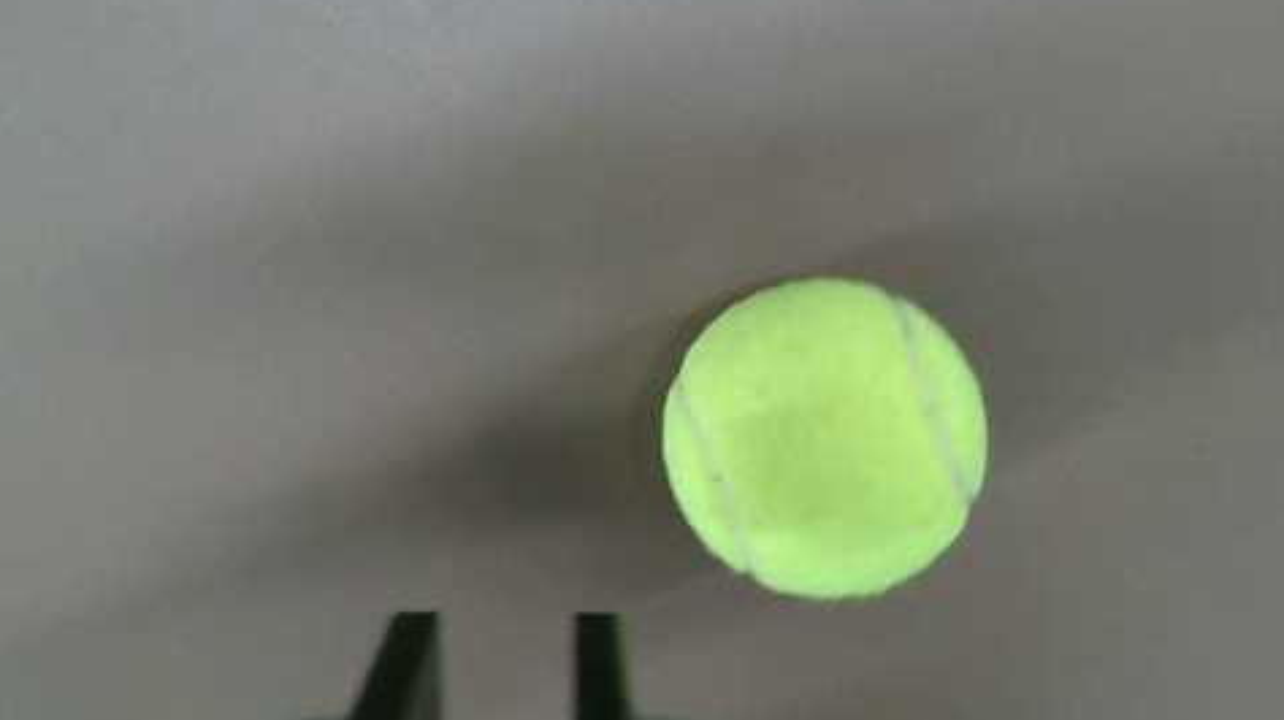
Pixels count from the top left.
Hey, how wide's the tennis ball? 2.5 inches
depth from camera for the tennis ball 7.9 inches
